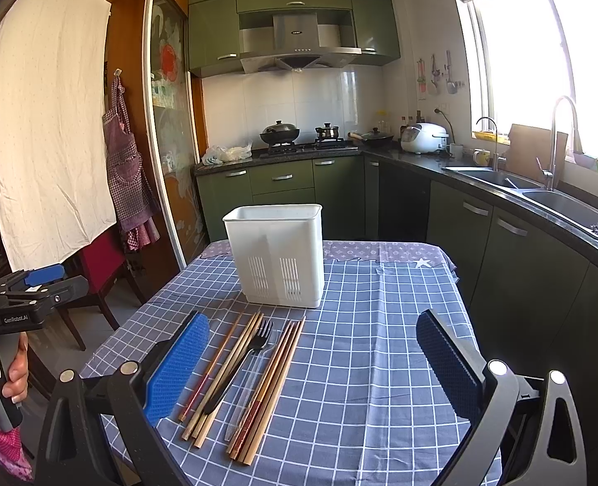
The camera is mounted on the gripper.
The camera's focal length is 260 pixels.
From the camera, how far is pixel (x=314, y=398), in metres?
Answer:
roughly 0.26 metres
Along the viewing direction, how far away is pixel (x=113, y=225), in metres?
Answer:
roughly 1.21 metres
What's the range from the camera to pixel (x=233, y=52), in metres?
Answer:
roughly 1.51 metres
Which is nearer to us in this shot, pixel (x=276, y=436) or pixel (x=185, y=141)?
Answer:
pixel (x=276, y=436)
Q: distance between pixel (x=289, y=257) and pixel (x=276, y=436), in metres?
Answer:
roughly 0.24 metres
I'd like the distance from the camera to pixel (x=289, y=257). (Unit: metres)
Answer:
roughly 0.37 metres
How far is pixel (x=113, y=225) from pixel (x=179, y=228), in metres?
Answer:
roughly 0.43 metres
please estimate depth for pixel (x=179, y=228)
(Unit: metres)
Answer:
roughly 1.44 metres
